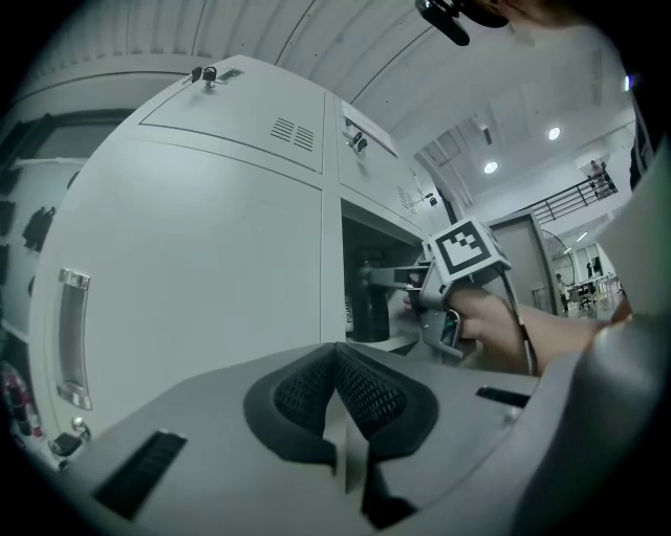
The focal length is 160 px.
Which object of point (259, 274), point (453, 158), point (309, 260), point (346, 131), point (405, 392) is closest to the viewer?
point (405, 392)

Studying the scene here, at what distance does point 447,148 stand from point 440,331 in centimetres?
554.2

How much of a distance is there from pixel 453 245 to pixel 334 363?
179 mm

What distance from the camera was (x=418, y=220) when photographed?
0.374 metres

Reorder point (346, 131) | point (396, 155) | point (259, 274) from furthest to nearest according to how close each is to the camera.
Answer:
1. point (396, 155)
2. point (346, 131)
3. point (259, 274)

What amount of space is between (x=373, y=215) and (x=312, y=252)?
14.8 centimetres

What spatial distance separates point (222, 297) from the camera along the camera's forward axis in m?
0.107

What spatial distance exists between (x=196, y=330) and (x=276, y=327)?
2.48 inches

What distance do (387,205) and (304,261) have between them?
0.222 metres

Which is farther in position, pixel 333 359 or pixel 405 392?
pixel 333 359

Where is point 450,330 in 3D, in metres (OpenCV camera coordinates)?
(0.146, 0.082, 0.169)

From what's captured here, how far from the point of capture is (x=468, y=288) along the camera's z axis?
0.537 feet

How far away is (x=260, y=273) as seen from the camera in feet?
0.424

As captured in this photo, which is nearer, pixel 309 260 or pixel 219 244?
pixel 219 244

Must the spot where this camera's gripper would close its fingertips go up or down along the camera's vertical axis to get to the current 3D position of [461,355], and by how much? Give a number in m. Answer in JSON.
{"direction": "down", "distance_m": 0.055}

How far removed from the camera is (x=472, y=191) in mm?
4278

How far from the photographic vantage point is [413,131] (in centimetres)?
123.7

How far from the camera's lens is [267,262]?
136mm

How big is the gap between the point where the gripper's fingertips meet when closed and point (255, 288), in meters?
0.085

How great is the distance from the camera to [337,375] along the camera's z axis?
99 mm

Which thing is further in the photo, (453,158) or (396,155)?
(453,158)

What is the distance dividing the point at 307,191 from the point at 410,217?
0.266 meters

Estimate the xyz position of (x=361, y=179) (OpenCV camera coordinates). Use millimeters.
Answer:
(46, -159, 265)

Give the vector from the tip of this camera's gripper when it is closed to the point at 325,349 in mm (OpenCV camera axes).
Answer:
(-15, 2, -11)

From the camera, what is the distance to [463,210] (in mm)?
4848

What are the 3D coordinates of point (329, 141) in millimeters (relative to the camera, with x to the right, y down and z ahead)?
(-12, -231, 247)

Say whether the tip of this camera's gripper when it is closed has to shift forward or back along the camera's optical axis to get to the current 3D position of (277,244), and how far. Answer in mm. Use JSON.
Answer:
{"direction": "forward", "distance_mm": 35}
